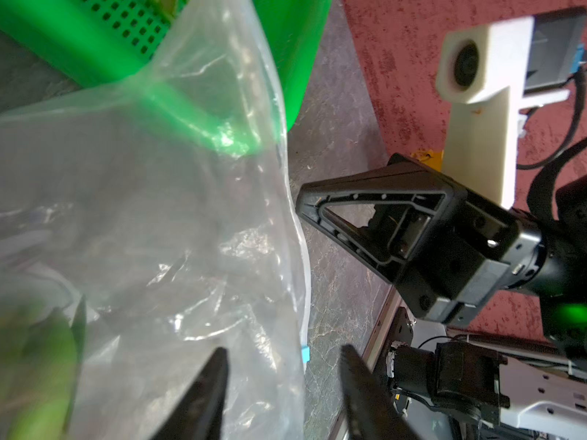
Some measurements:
<question>how far is the spot at (426, 185) from the spot at (68, 280) in real life</question>
<answer>That's roughly 217 mm.</answer>
<question>how far is the spot at (414, 72) from the spot at (370, 318) in real life</question>
<answer>That's roughly 450 mm.</answer>
<question>how far is the spot at (430, 362) from the spot at (563, 418) in real life</question>
<answer>That's roughly 133 mm.</answer>
<question>Let me know the depth of the spot at (370, 318).</question>
<answer>416 mm.</answer>
